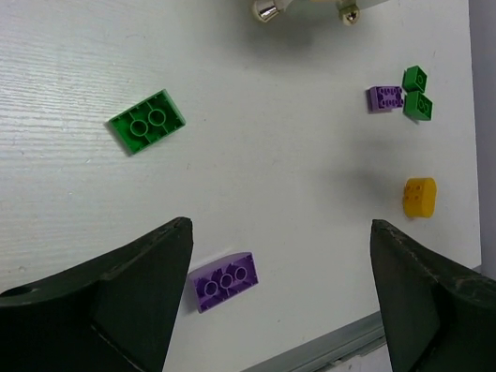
Trimming the image upward from its lower edge, which of the purple lego at (228, 275) or the green brick at (155, 118) is the first to be trimmed off?
A) the green brick B) the purple lego
B
Should someone who says the purple lego at (228, 275) appears right of the gripper in the wrist camera view be corrected?
A) yes B) no
A
If this image were a map with north pointing down, which of the purple lego at (228, 275) or the green brick at (155, 118) would lie further north?
A) the green brick B) the purple lego
B
In an image editor, if I drag the purple lego at (228, 275) horizontally until it overlaps the gripper, which direction, left or right, do I drag?
A) right B) left
A
